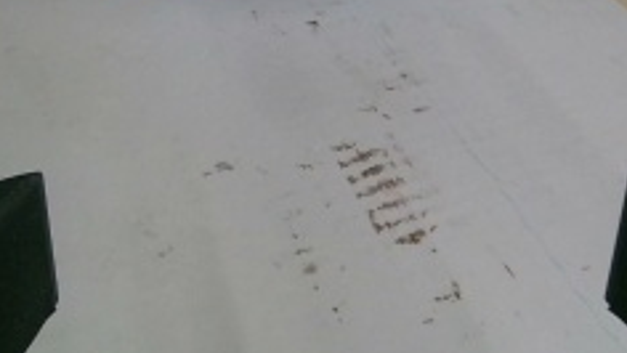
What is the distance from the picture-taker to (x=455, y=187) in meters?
0.314

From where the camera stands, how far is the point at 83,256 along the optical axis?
261 mm

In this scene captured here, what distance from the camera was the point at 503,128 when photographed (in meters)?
0.348

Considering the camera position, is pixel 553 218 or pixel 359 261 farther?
pixel 553 218

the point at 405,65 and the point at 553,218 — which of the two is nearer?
the point at 553,218

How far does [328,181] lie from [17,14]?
0.242 m

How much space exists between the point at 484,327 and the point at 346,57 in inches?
7.58

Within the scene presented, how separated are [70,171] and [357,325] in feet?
0.536

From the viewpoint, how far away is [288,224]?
286mm

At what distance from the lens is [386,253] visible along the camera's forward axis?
0.281 metres

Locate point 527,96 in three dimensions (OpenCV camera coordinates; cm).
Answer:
(13.4, -5.0, 37.0)

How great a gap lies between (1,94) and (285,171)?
172 mm

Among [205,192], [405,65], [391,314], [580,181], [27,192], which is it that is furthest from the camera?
[405,65]

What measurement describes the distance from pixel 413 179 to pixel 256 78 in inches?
4.52

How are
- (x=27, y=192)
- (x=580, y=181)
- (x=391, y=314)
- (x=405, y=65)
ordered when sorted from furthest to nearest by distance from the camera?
(x=405, y=65) > (x=580, y=181) > (x=391, y=314) > (x=27, y=192)

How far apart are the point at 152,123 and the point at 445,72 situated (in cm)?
18.8

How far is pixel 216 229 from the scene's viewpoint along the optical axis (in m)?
0.279

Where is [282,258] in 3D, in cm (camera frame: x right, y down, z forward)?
(-1.5, 3.9, 27.3)

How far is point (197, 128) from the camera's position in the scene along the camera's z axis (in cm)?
32.0

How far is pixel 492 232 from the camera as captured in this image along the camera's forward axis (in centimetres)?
29.8

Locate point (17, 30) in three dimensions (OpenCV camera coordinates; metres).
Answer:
(-0.192, -0.095, 0.359)

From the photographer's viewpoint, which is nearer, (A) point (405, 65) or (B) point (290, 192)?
(B) point (290, 192)

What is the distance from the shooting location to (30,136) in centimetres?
30.3
